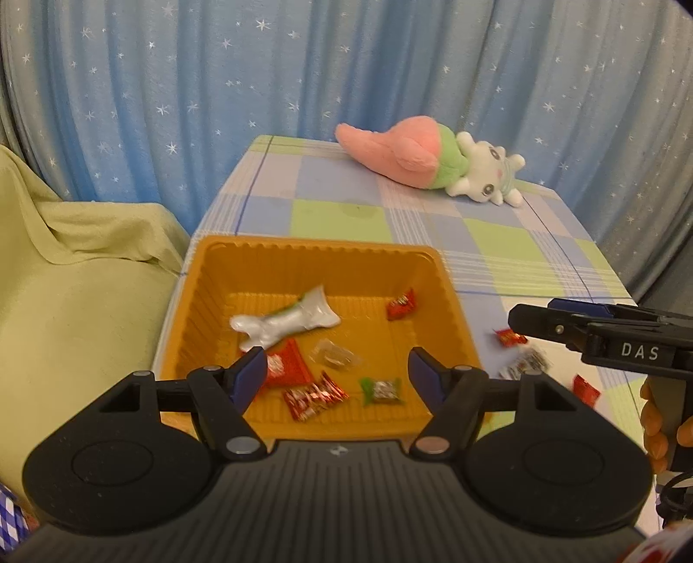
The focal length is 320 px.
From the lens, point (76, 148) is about 69.7 centimeters away.
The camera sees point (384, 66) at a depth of 67.5 centimeters.
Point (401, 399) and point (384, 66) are 74.0 centimeters apart.
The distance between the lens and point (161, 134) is 70.5 centimeters.
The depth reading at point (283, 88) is 65.6 centimeters.
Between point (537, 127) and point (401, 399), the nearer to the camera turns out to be point (401, 399).
